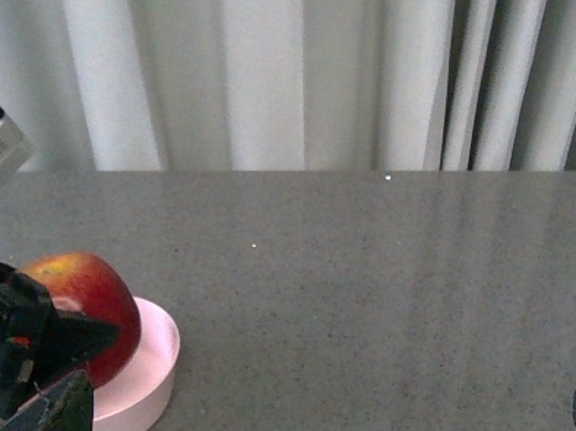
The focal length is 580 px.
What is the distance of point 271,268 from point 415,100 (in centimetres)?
26.9

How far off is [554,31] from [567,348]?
0.360 meters

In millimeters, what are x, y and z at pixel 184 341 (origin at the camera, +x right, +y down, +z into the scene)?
(-81, 99, 452)

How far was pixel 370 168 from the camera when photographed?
0.744 meters

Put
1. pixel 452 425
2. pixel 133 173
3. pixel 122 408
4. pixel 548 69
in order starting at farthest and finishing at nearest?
pixel 133 173 → pixel 548 69 → pixel 452 425 → pixel 122 408

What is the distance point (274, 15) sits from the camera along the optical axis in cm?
63.1

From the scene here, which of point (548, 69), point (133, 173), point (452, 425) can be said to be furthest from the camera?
point (133, 173)

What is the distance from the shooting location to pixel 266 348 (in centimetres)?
44.4

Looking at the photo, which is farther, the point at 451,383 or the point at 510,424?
the point at 451,383

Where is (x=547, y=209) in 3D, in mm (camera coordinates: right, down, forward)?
(288, -6, 648)

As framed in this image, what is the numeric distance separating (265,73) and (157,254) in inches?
9.62

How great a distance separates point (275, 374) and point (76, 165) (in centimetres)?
47.5

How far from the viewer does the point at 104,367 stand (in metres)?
0.354

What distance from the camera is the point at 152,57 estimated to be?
26.75 inches

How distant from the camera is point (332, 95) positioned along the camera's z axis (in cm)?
68.2

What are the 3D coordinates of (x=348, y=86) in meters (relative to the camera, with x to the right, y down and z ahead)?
(0.069, -0.147, 0.680)

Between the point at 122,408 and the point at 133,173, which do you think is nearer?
the point at 122,408

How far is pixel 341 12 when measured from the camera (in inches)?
25.06

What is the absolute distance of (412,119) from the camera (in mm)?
680

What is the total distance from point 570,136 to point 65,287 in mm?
600

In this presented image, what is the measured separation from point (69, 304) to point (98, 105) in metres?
0.408

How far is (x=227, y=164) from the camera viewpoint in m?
0.746

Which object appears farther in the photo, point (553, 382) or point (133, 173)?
point (133, 173)
